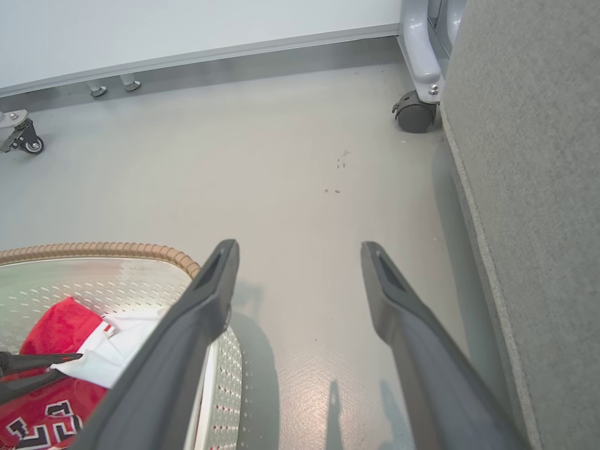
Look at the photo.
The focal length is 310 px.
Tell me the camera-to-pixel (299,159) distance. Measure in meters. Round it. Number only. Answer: 0.48
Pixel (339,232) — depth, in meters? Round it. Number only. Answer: 0.40
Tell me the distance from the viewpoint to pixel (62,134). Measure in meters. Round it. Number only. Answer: 0.62
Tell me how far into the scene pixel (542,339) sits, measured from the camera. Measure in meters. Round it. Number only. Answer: 0.17
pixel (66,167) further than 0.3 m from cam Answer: yes
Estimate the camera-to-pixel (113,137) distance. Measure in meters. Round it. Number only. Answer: 0.59
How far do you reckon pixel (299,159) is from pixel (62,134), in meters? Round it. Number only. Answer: 0.53
